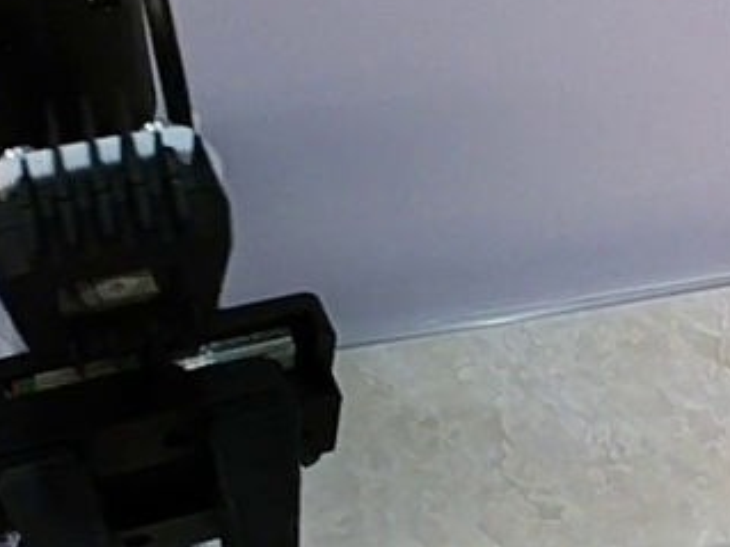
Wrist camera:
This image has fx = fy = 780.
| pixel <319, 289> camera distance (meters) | 0.65 |
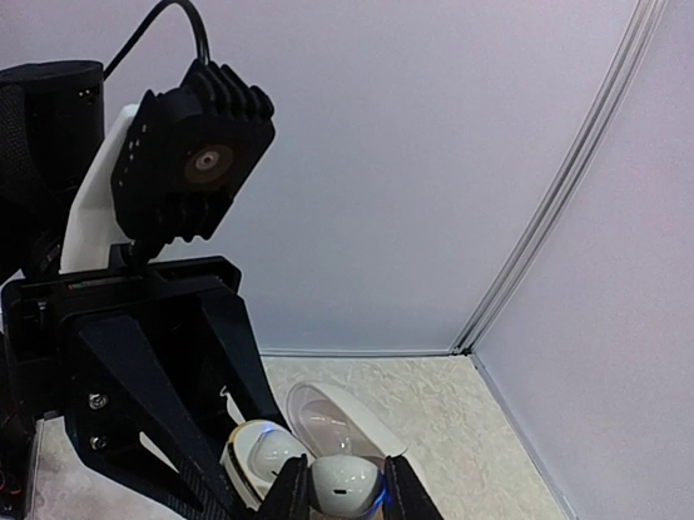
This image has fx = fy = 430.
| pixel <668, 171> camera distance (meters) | 0.49 |
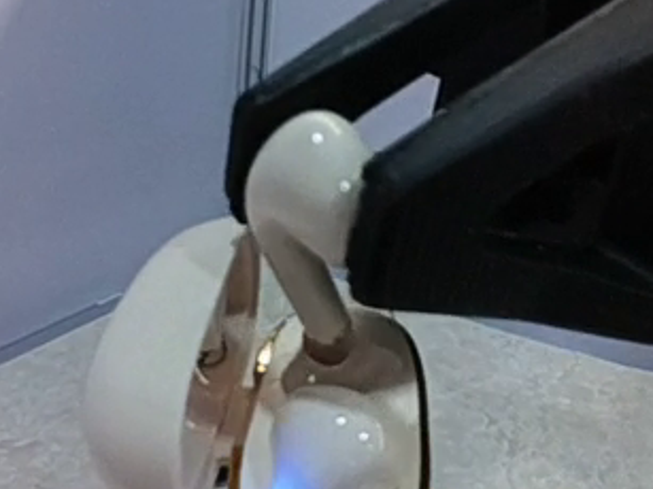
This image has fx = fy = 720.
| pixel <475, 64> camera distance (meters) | 0.12 |
